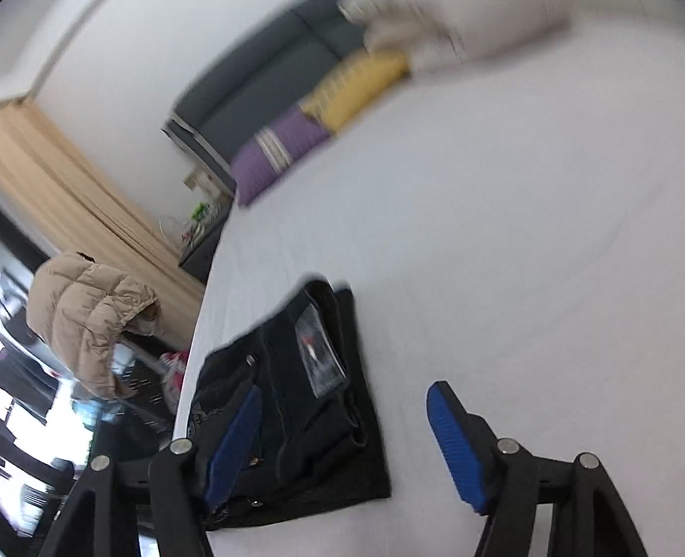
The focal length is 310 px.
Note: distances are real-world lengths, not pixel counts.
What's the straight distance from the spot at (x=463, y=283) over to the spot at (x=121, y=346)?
approx. 1653 mm
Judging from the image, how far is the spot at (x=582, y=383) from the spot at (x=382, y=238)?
approx. 286 mm
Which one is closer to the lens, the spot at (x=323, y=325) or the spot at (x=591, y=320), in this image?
the spot at (x=591, y=320)
